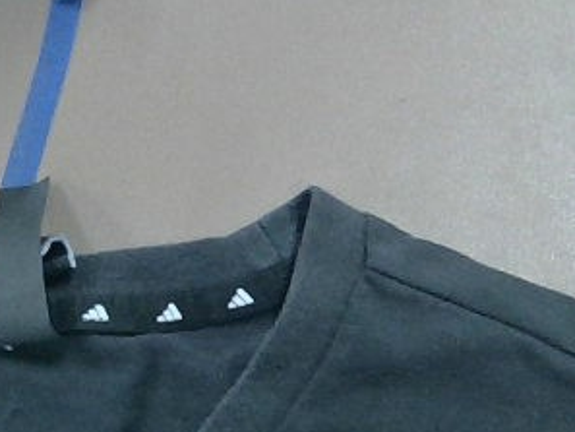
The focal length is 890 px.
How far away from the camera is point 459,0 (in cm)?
28.4

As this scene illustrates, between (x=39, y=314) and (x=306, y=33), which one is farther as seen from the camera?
(x=306, y=33)

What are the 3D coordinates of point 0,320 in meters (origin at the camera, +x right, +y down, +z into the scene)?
(-0.072, 0.026, 0.219)

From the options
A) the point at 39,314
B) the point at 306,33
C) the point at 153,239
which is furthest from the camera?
the point at 306,33

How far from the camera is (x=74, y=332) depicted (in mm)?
224

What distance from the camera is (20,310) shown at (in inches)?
8.65

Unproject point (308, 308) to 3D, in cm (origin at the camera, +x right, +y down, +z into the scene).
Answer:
(0.5, 2.3, 22.6)

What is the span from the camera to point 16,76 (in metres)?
0.273

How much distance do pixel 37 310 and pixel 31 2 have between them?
0.375ft

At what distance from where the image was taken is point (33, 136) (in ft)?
0.861

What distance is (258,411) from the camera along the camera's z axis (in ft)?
0.715

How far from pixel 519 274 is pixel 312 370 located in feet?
0.204

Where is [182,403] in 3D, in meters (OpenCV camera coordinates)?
(-0.026, 0.047, 0.221)

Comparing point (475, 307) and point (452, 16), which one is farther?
point (452, 16)

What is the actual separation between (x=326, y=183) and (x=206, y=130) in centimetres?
3.9

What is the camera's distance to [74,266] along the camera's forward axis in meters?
0.231

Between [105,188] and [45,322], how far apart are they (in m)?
0.050

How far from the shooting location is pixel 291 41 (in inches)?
10.91

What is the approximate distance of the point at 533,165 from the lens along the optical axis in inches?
10.10

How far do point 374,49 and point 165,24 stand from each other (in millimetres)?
64

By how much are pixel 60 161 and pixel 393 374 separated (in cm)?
11.3

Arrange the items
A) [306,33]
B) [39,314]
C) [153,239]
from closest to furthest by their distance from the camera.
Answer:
[39,314], [153,239], [306,33]

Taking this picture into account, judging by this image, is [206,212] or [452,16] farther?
[452,16]
